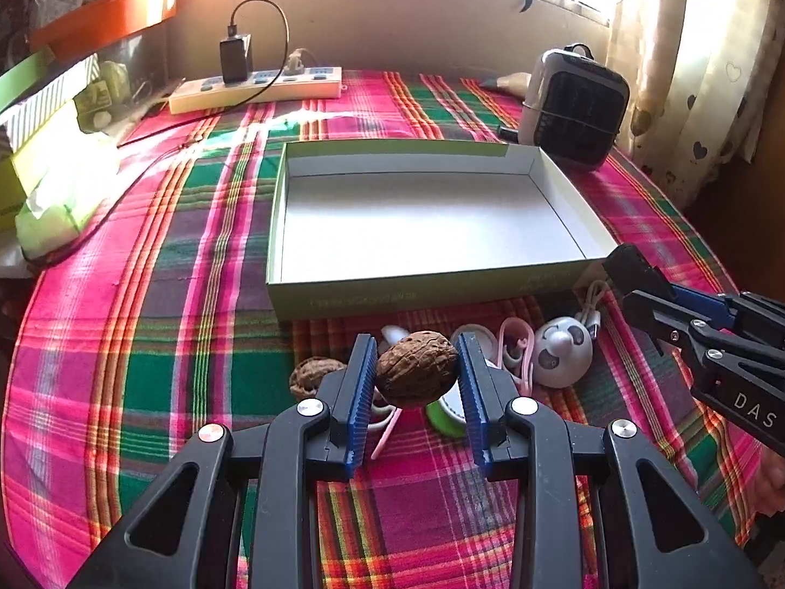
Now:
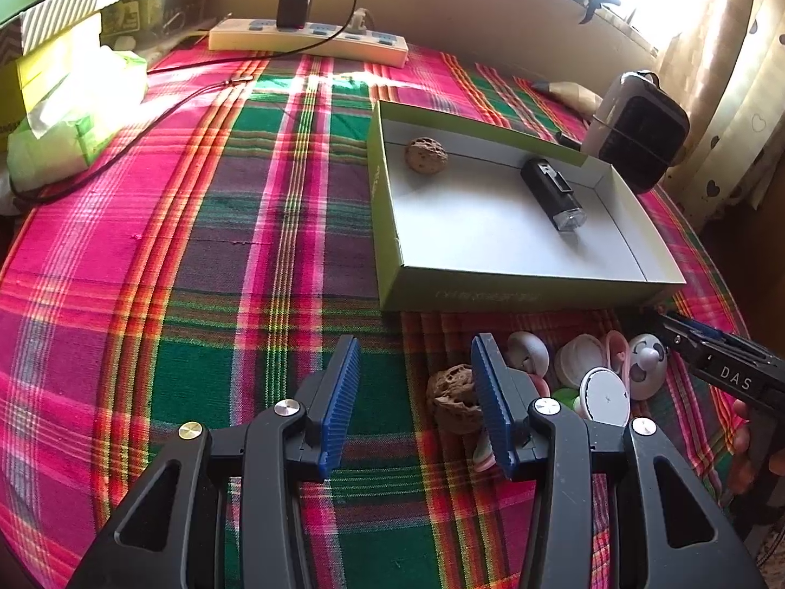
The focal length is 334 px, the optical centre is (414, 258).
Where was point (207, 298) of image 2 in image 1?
[160, 322]
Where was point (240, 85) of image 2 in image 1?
[192, 146]
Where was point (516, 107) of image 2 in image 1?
[454, 110]
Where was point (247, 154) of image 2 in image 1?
[192, 207]
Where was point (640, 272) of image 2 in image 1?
[577, 251]
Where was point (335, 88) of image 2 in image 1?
[270, 132]
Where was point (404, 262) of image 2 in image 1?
[269, 278]
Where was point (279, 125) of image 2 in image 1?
[219, 177]
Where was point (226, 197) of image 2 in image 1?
[175, 245]
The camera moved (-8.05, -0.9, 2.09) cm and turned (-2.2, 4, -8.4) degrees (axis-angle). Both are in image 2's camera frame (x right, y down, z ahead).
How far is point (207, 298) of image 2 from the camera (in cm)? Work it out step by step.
In image 1: (160, 322)
Lens distortion: too large to triangulate
Estimated depth ≈ 13.2 cm
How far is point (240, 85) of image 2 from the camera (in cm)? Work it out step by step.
In image 1: (192, 146)
Lens distortion: too large to triangulate
Estimated depth ≈ 25.1 cm
